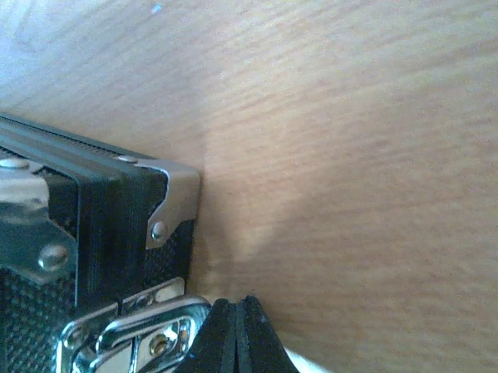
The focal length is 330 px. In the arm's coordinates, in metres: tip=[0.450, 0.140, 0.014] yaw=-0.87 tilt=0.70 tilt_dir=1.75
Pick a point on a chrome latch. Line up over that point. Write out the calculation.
Chrome latch: pixel (133, 341)
Going straight down, the gripper lands at: (241, 310)
Gap right in the image ~ -0.009 m
Gap up in the image ~ 0.002 m
Image right, in the arm's axes = (cos(yaw), sin(yaw)) = (cos(-0.87), sin(-0.87)) = (0.645, -0.764)
Image up, in the arm's axes = (-sin(yaw), cos(yaw)) = (0.764, 0.645)
Move = gap right * image right + gap up * image up = -0.009 * (0.645, -0.764) + 0.002 * (0.764, 0.645) = (-0.004, 0.008) m
Goal = tip + move = (0.450, 0.140) + (-0.004, 0.008) = (0.446, 0.148) m
Length of the move = sqrt((-0.004)**2 + 0.008**2) = 0.009 m
Lined up before moving (within 0.02 m)? 0.009 < 0.02, so yes
